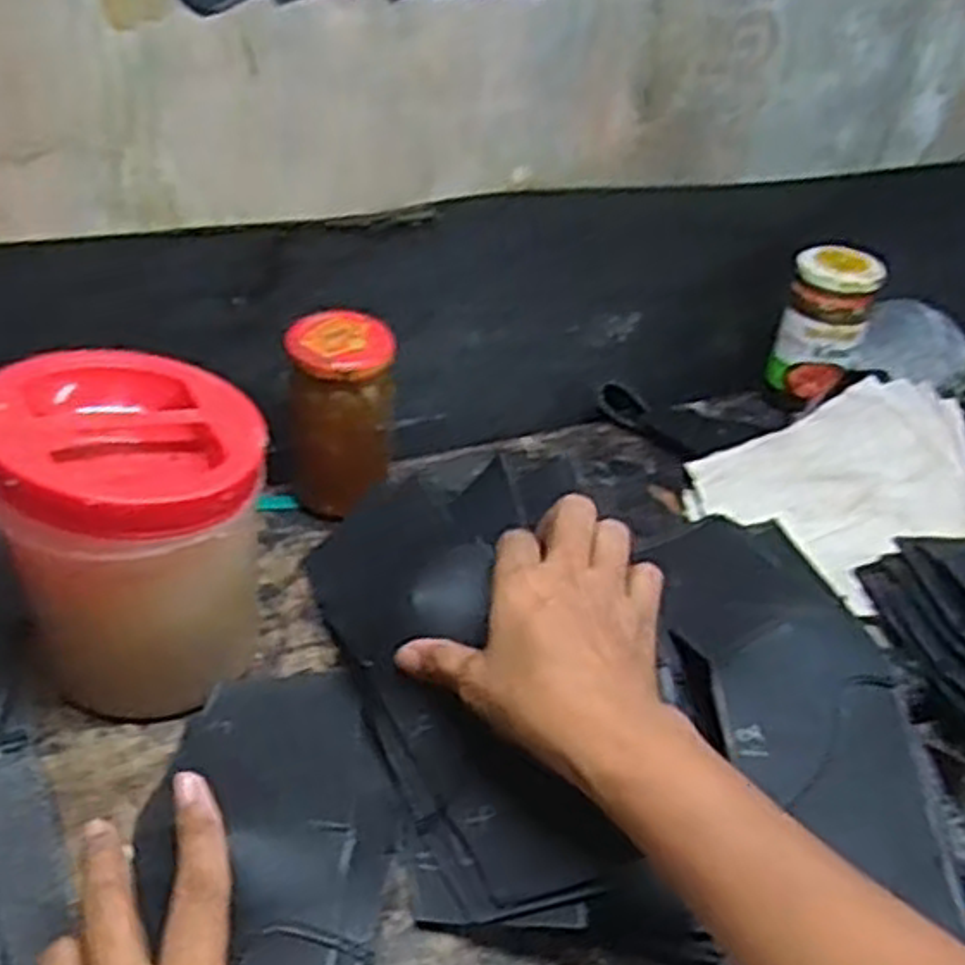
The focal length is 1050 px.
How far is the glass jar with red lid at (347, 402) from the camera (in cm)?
62.9
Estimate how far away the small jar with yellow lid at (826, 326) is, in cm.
76.2
